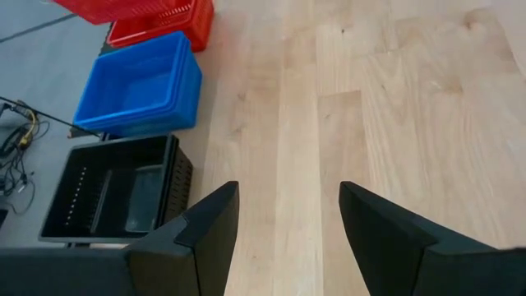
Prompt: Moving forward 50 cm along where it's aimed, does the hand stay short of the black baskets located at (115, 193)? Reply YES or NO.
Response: NO

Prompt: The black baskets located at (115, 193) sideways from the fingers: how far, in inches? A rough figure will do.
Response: left: 8

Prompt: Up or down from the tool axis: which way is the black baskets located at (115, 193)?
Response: down

